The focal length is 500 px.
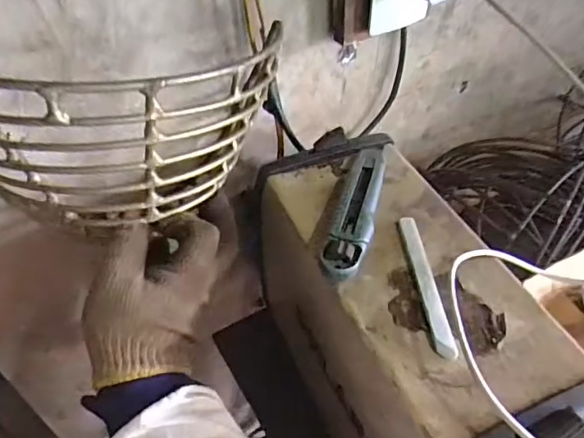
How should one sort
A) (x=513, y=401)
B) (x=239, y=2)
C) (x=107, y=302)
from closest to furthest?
(x=513, y=401), (x=107, y=302), (x=239, y=2)

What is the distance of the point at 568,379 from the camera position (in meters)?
0.30

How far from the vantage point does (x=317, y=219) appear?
40.4 centimetres

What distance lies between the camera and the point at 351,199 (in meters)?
0.39

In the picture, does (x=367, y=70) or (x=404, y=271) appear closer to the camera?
(x=404, y=271)

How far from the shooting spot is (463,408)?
0.29 meters

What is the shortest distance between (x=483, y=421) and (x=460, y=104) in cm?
45.8

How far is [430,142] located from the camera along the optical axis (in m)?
0.65

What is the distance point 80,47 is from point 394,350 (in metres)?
0.31

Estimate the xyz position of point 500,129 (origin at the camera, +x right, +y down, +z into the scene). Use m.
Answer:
(0.309, -0.133, 0.724)

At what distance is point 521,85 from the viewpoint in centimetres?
67.3

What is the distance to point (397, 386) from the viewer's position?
307 mm

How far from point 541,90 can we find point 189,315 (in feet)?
1.97

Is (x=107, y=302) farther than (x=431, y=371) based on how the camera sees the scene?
Yes

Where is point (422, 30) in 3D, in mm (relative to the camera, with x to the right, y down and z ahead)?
(140, -202, 530)

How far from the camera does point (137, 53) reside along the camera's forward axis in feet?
1.31

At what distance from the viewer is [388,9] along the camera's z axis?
451 mm

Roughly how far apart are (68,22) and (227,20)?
120mm

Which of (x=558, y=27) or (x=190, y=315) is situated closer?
(x=190, y=315)

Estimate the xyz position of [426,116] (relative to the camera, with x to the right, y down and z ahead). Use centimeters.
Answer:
(16.8, -12.7, 61.6)

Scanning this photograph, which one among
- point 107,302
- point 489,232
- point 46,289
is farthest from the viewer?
point 489,232

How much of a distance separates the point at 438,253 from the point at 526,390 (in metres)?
0.11

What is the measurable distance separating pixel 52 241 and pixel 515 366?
40.8cm
